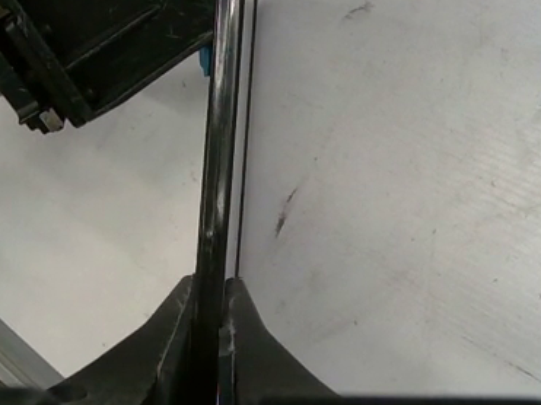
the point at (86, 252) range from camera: 35.9 centimetres.
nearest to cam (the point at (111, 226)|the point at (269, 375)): The point at (269, 375).
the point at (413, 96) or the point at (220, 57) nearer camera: The point at (220, 57).
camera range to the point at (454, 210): 27.3 centimetres.
